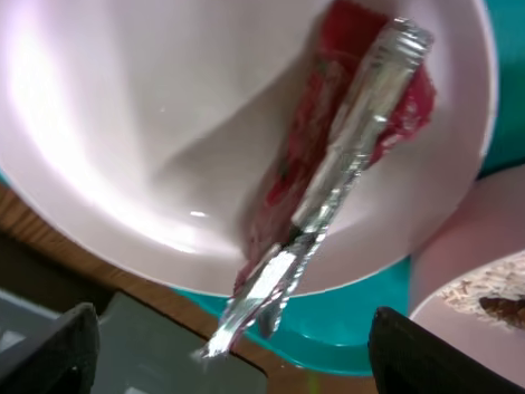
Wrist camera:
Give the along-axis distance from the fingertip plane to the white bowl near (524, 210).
3.3 centimeters or so.
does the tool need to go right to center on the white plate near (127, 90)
nope
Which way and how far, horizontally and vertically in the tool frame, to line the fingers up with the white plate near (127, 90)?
Move the gripper 4.2 centimeters left and 4.8 centimeters up.
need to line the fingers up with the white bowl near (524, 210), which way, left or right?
Right!
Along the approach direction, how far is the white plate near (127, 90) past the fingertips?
7.6 centimeters more.
